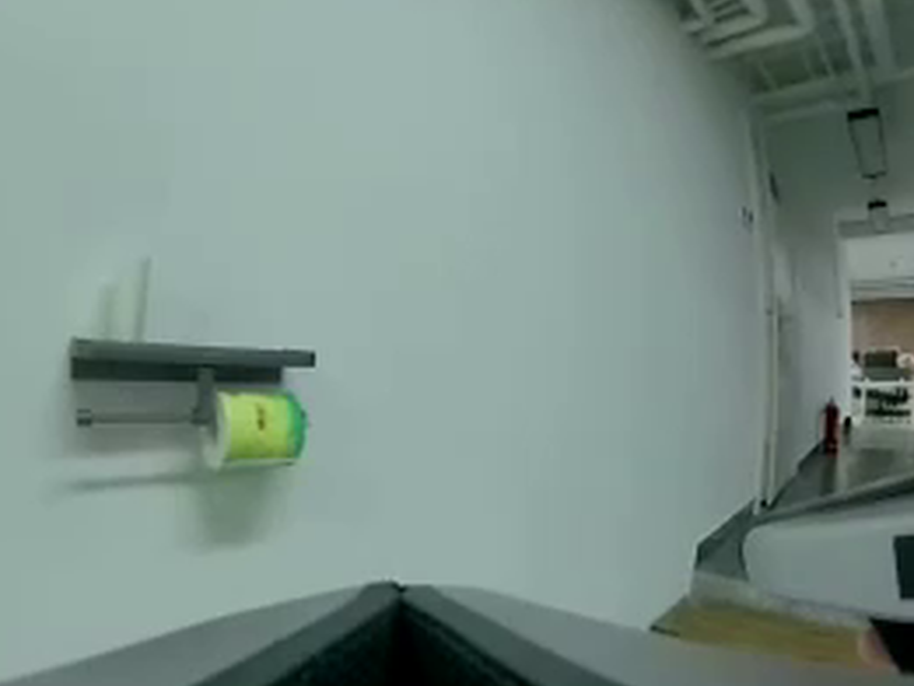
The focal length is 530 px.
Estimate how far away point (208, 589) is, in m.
0.666
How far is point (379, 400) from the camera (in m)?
0.857
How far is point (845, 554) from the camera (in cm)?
9.9
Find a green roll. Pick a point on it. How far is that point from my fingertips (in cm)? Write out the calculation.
Where the fingertips would meet: at (436, 583), depth ≈ 11.0 cm
Green roll: at (260, 432), depth ≈ 60.6 cm
Ahead = object depth - fingertip depth = 60.6 - 11.0 = 49.6 cm
Right of the fingertips ≈ -17.2 cm
Down from the fingertips ≈ 5.5 cm
Total distance = √(ahead² + right² + down²) = √(49.6² + (-17.2)² + 5.5²) = 52.8 cm
